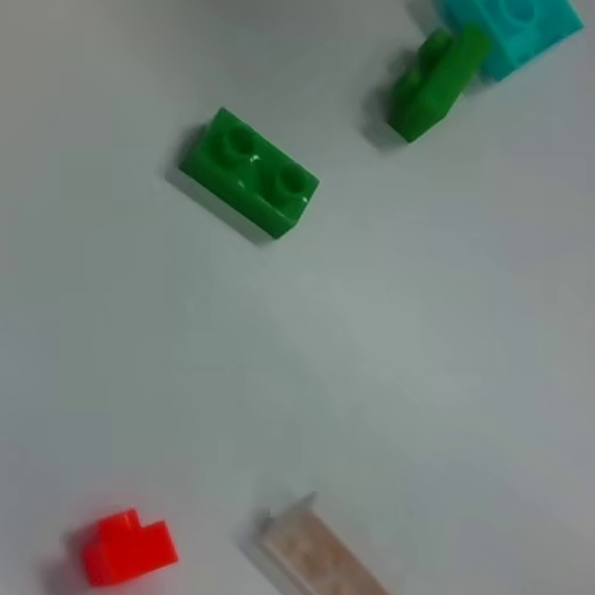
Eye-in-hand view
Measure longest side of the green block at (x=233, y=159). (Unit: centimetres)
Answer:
around 3.1 centimetres
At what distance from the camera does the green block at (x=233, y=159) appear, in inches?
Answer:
around 9.5 inches
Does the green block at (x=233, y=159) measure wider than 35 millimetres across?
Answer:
nope
